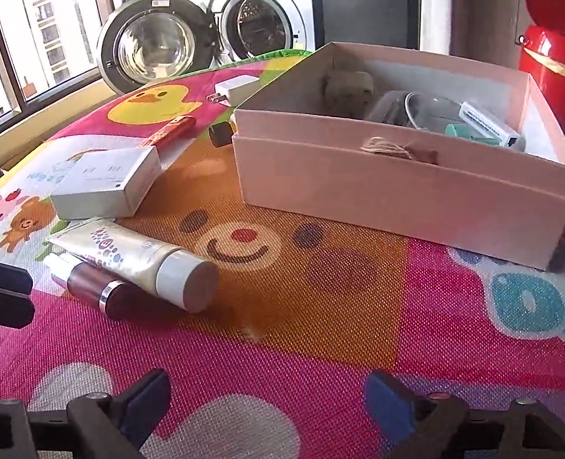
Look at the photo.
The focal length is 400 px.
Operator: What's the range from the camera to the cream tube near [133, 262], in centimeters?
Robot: Approximately 19.6cm.
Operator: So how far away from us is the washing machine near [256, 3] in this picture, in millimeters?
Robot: Looks like 1432mm.
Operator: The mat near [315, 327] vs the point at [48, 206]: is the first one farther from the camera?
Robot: No
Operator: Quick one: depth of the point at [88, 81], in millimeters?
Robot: The depth is 2006mm.
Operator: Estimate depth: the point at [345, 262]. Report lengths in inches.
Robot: The depth is 8.7in.
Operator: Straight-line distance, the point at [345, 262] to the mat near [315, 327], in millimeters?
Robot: Looks like 48mm.
